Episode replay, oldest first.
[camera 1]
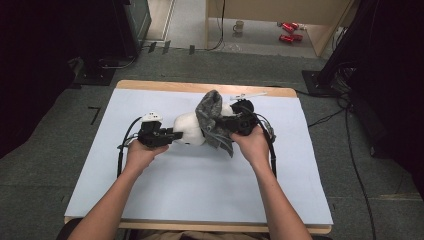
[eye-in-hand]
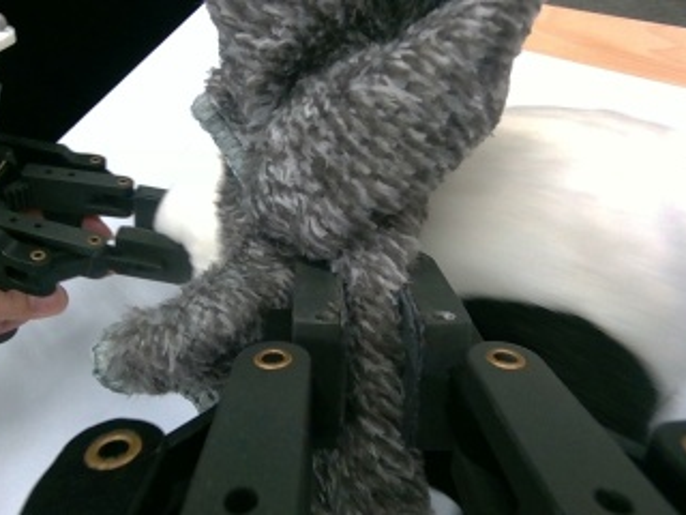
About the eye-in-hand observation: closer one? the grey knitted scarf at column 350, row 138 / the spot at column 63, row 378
The grey knitted scarf at column 350, row 138.

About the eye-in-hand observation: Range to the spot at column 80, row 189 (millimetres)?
Roughly 216 mm.

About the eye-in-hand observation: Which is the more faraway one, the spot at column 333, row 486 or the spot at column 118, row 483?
The spot at column 333, row 486.

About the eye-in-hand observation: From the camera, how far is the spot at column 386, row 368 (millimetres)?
Roughly 84 mm.

